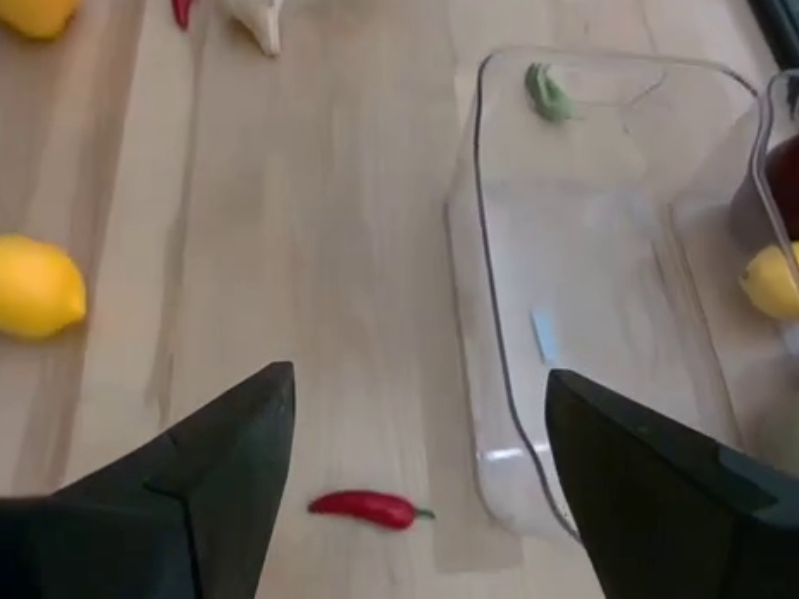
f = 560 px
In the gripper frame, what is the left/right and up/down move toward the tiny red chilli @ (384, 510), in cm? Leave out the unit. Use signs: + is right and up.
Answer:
(-0.6, -14.8)
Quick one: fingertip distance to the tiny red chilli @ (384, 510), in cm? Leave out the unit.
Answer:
19.8
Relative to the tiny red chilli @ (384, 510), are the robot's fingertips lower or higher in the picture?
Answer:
higher
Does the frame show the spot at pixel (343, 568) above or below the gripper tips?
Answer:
below
